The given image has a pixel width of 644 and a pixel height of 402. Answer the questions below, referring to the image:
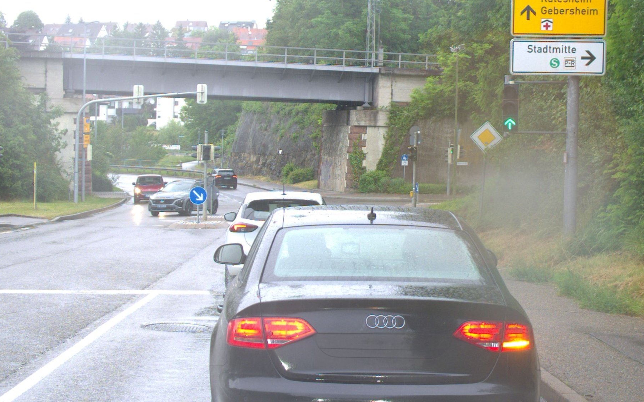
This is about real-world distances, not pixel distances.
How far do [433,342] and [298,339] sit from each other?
0.64 metres

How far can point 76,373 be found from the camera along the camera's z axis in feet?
32.1

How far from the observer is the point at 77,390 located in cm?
897

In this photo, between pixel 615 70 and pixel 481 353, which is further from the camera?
pixel 615 70

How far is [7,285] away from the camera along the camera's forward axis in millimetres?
18169

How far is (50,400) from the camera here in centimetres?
860

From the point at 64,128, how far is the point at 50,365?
56826mm

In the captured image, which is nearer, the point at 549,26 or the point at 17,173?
the point at 549,26

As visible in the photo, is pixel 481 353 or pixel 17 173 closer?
pixel 481 353

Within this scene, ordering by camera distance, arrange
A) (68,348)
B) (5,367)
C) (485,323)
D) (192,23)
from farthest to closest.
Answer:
(192,23) → (68,348) → (5,367) → (485,323)

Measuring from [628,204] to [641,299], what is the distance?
6.55 meters

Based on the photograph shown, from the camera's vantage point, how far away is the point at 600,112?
23177 millimetres

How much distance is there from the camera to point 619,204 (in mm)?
21436

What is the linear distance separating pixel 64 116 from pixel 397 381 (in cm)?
6225

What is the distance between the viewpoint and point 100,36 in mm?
75650

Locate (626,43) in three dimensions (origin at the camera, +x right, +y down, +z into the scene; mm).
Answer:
(5868, -3026, 23637)

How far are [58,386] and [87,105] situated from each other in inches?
2697

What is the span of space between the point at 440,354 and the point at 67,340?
22.3ft

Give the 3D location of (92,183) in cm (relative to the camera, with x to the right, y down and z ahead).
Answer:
(-1428, -111, 7641)

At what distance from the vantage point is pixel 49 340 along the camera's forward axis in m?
11.8

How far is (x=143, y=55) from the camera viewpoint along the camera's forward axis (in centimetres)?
7632

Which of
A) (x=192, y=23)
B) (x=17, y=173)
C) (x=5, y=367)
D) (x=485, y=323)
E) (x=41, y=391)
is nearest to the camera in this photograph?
(x=485, y=323)

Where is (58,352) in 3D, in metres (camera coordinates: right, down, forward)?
(-2.36, 1.35, 11.00)
